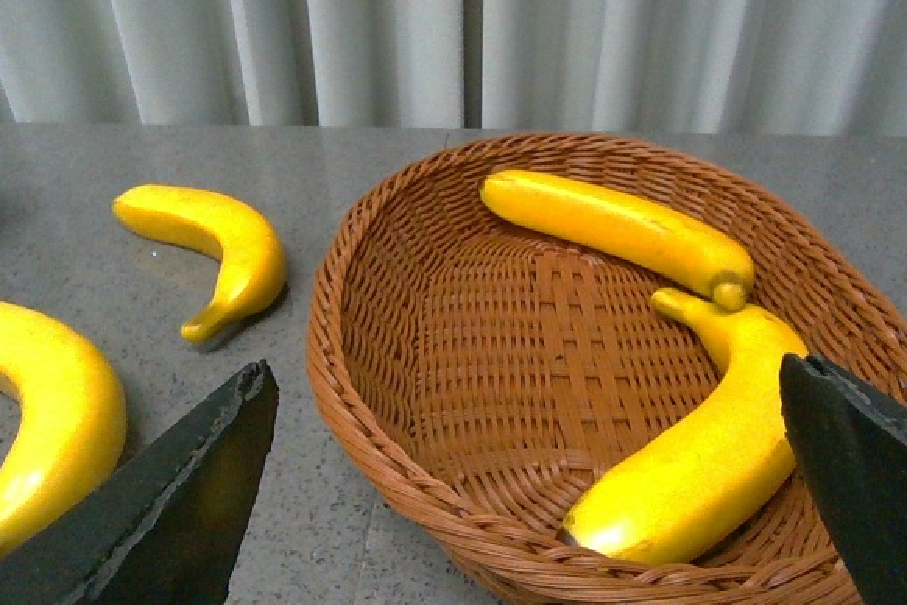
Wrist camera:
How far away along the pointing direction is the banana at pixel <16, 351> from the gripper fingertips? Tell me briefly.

Close to 15.0 centimeters.

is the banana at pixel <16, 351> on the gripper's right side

No.

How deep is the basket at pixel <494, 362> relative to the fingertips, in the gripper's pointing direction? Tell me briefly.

Something like 17.3 centimeters.

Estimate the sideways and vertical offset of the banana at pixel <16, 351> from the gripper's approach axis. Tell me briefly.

Move 21.9 centimeters left and 12.4 centimeters down.

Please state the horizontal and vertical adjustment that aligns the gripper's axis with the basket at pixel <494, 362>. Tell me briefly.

You'd move 1.0 centimeters right and 15.0 centimeters down.

